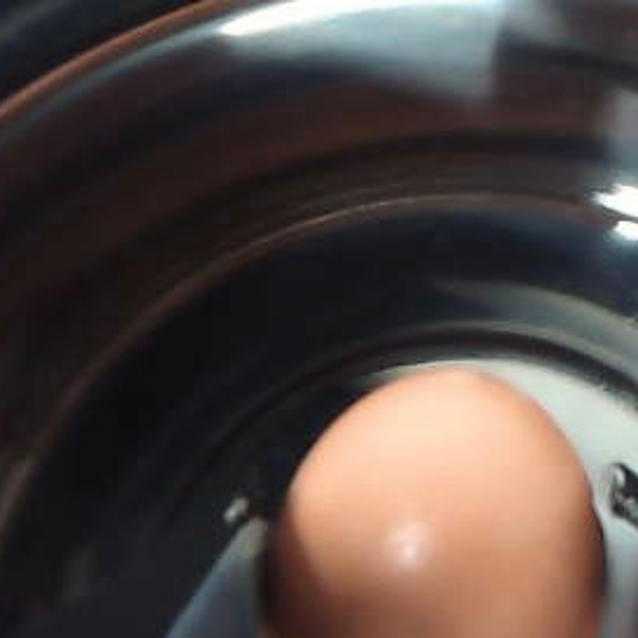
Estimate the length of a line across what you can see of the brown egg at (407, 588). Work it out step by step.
Actual size ≈ 3.9 cm
Edge pixels: (265, 614), (602, 554)
Apparent size = √((602 − 265)² + (614 − 554)²) = 342 px
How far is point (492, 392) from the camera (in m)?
0.127
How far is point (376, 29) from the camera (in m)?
0.168
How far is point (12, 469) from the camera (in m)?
0.193
